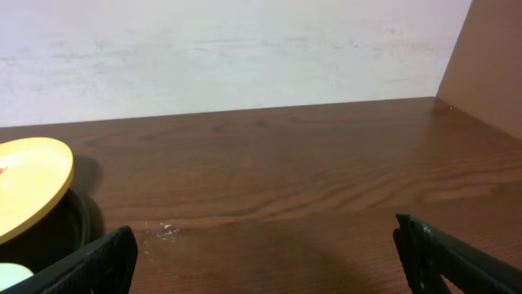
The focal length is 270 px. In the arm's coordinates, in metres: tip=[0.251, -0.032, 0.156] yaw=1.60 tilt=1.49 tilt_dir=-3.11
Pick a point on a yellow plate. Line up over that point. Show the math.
Yellow plate: pixel (35, 158)
Going straight down, the gripper lands: below the image
Offset right in the image ≈ -0.333 m
Offset up in the image ≈ 0.262 m
Image right, in the arm's axes = (cos(yaw), sin(yaw)) = (cos(1.60), sin(1.60)) = (-0.029, 1.000)
Image up, in the arm's axes = (-sin(yaw), cos(yaw)) = (-1.000, -0.029)
Move = offset right · image right + offset up · image up = -0.333 · (-0.029, 1.000) + 0.262 · (-1.000, -0.029) = (-0.252, -0.341) m
Target = tip + move = (0.251, -0.032) + (-0.252, -0.341) = (-0.001, -0.373) m
Distance to move = √((-0.252)² + (-0.341)²) = 0.424 m
Lined up to begin with (within 0.02 m)? 0.424 ≥ 0.02, so no
